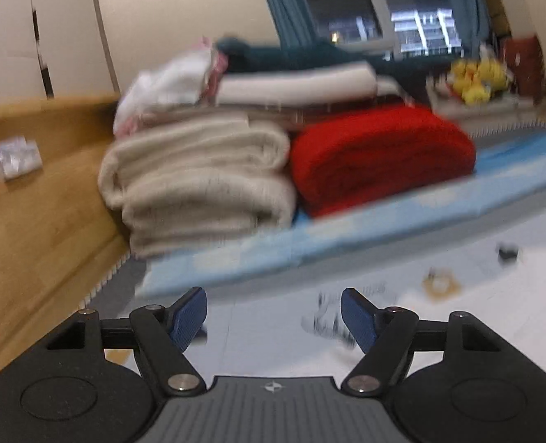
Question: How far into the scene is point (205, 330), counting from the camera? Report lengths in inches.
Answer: 21.7 inches.

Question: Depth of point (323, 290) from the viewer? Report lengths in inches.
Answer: 22.6 inches.

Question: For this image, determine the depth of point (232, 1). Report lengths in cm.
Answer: 112.8 centimetres.

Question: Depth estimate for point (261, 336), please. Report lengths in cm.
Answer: 49.7 centimetres.

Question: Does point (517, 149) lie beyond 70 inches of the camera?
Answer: No.

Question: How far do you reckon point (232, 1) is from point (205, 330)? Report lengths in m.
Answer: 1.353 metres.

